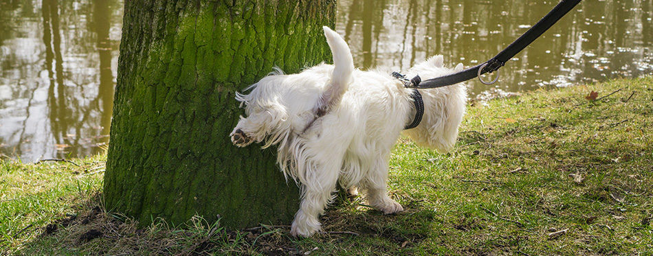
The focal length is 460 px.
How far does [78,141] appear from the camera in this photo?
6.10 m

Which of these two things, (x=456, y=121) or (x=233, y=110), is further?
(x=456, y=121)

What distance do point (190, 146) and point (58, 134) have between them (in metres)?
4.54

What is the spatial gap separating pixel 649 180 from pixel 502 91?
15.7 feet

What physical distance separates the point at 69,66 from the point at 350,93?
7454 mm

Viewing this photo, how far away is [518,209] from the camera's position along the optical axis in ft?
10.6

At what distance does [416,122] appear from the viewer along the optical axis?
125 inches

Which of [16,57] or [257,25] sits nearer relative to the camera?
[257,25]

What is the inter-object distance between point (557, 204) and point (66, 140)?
19.1 ft

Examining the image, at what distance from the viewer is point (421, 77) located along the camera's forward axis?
3334 millimetres

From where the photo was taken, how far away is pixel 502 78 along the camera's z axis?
884 cm

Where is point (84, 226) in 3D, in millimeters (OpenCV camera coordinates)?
(-1470, 601, 2807)

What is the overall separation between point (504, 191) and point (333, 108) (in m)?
1.67

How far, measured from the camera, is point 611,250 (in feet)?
9.00

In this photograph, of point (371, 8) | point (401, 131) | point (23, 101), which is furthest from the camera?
point (371, 8)

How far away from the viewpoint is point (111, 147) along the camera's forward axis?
9.68ft

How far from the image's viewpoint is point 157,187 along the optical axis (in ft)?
8.91

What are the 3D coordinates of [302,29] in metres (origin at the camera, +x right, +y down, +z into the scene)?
(-0.15, -0.61, 2.85)

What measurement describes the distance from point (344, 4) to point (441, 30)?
3.63 metres

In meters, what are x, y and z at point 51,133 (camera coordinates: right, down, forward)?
(-3.71, 0.07, 6.25)

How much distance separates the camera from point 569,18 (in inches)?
529

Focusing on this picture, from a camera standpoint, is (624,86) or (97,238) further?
(624,86)

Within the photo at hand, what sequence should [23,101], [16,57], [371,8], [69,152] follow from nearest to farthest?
[69,152] → [23,101] → [16,57] → [371,8]
